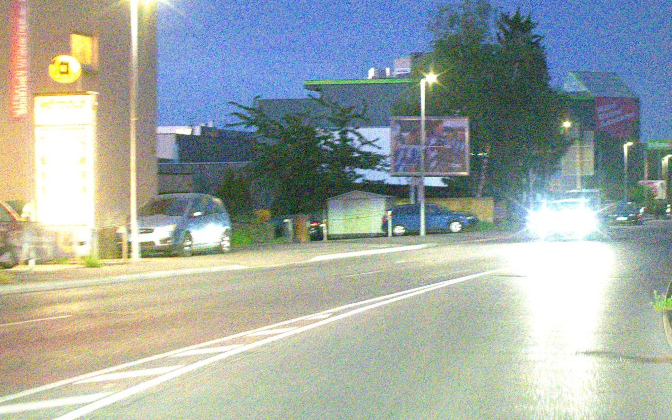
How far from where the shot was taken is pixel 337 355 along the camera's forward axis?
1427 centimetres

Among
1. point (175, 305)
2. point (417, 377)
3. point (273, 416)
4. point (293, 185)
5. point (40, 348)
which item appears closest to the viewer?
point (273, 416)

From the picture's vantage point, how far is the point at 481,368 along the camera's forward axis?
13.2 m

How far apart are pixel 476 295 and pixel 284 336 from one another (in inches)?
267

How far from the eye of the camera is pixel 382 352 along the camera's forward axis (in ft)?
47.6

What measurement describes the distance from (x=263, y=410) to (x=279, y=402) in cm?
33

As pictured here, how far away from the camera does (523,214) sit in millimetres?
75687

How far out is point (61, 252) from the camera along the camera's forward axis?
30867mm

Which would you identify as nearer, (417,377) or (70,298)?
(417,377)

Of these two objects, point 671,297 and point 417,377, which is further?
point 671,297

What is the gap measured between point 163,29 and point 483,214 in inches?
956

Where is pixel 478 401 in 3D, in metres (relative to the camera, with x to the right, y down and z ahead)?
(1.02, 1.36, 11.14)

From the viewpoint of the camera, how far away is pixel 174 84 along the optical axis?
2043 inches

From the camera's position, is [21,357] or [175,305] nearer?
[21,357]

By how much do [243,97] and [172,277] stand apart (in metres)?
47.6

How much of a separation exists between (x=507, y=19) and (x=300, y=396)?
6957cm

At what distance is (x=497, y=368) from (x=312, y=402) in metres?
2.84

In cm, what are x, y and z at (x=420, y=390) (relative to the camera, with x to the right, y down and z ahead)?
(64, 136, 1175)

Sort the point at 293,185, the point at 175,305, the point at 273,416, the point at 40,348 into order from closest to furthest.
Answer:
1. the point at 273,416
2. the point at 40,348
3. the point at 175,305
4. the point at 293,185

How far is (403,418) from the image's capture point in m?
10.3

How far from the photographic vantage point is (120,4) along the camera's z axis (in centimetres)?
4804

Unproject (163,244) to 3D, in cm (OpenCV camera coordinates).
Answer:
(-425, 83, 3846)

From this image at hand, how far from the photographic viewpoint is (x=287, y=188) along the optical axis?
253 ft
